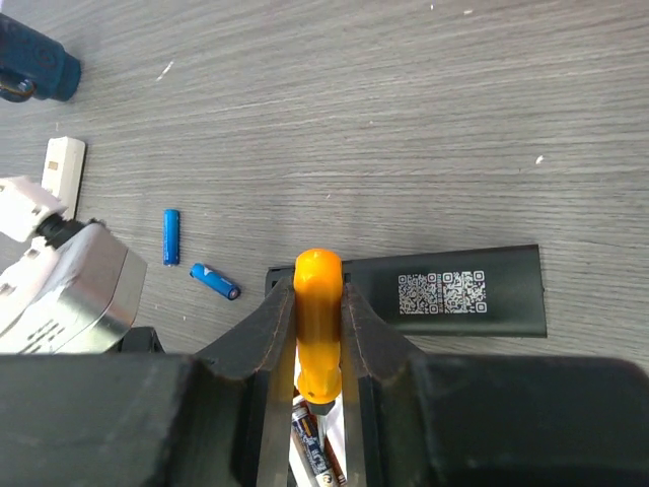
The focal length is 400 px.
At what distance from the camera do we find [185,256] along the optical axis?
29.9 cm

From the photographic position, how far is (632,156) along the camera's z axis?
16.3cm

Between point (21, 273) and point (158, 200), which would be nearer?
point (21, 273)

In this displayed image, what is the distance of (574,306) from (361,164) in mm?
128

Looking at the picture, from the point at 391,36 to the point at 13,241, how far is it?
0.476 meters

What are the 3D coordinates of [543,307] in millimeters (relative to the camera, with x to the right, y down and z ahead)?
(88, 26, 160)

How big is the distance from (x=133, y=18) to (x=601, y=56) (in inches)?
15.53

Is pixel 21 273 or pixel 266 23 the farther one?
pixel 266 23

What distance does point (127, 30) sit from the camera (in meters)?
0.383

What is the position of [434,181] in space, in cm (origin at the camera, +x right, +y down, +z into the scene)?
(5.6, -3.2, 20.6)

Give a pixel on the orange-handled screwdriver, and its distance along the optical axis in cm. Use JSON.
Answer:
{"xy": [317, 325], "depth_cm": 13.2}

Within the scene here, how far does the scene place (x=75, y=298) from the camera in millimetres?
108

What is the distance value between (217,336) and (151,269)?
9.1cm

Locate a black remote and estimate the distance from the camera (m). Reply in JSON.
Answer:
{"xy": [446, 294], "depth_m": 0.181}

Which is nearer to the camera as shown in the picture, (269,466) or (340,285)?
(269,466)

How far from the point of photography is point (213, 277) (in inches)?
10.56

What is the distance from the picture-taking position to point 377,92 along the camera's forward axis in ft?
0.754

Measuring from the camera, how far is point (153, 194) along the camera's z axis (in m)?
0.329

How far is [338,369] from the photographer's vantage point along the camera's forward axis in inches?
5.98
